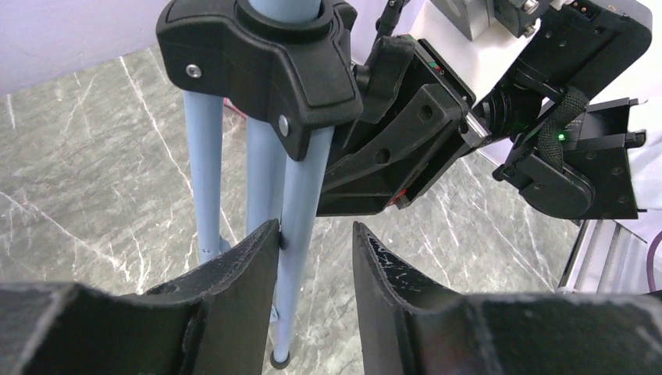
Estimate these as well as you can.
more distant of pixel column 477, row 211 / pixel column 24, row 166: pixel column 477, row 211
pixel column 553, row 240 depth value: 50.8 centimeters
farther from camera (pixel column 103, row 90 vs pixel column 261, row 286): pixel column 103, row 90
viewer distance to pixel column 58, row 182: 38.8 centimeters
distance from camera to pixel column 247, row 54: 9.2 centimeters
